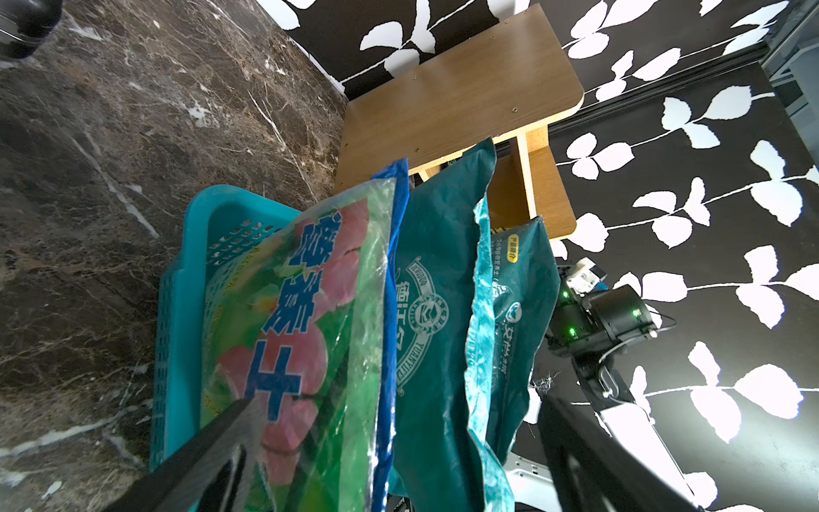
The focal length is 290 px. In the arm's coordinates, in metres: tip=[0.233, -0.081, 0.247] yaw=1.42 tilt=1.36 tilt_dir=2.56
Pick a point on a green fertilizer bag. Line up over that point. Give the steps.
Green fertilizer bag: pixel (448, 470)
Going straight down, the gripper lands at: (347, 415)
Gap right in the picture ≈ 0.055 m
Gap up in the picture ≈ -0.015 m
Picture right, in the arm's axes = (cos(yaw), sin(yaw)) = (cos(1.42), sin(1.42)) = (0.150, 0.989)
Picture up, in the arm's axes = (-sin(yaw), cos(yaw)) = (-0.989, 0.150)
Move = gap right · picture right + gap up · picture up = 0.055 · (0.150, 0.989) + (-0.015) · (-0.989, 0.150) = (0.023, 0.052) m
Target = tip + move = (0.233, -0.081) + (0.023, 0.052) = (0.256, -0.029) m
Distance to move = √(0.023² + 0.052²) = 0.057 m
Lined up to begin with (within 0.02 m)? 0.057 ≥ 0.02, so no
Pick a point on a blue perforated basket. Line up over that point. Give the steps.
Blue perforated basket: pixel (231, 217)
Going straight down, the gripper lands at: (347, 415)
Gap right in the picture ≈ -0.009 m
Gap up in the picture ≈ 0.129 m
Picture right, in the arm's axes = (cos(yaw), sin(yaw)) = (cos(1.42), sin(1.42)) = (0.150, 0.989)
Picture up, in the arm's axes = (-sin(yaw), cos(yaw)) = (-0.989, 0.150)
Move = gap right · picture right + gap up · picture up = -0.009 · (0.150, 0.989) + 0.129 · (-0.989, 0.150) = (-0.129, 0.010) m
Target = tip + move = (0.233, -0.081) + (-0.129, 0.010) = (0.104, -0.071) m
Distance to move = √((-0.129)² + 0.010²) = 0.129 m
Lined up to begin with (within 0.02 m)? 0.129 ≥ 0.02, so no
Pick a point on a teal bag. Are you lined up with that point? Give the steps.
Teal bag: pixel (524, 267)
Going straight down, the gripper lands at: (347, 415)
Gap right in the picture ≈ 0.141 m
Gap up in the picture ≈ 0.118 m
Picture right, in the arm's axes = (cos(yaw), sin(yaw)) = (cos(1.42), sin(1.42)) = (0.150, 0.989)
Picture up, in the arm's axes = (-sin(yaw), cos(yaw)) = (-0.989, 0.150)
Move = gap right · picture right + gap up · picture up = 0.141 · (0.150, 0.989) + 0.118 · (-0.989, 0.150) = (-0.096, 0.157) m
Target = tip + move = (0.233, -0.081) + (-0.096, 0.157) = (0.137, 0.076) m
Distance to move = √((-0.096)² + 0.157²) = 0.184 m
Lined up (within 0.02 m)? 0.184 ≥ 0.02, so no
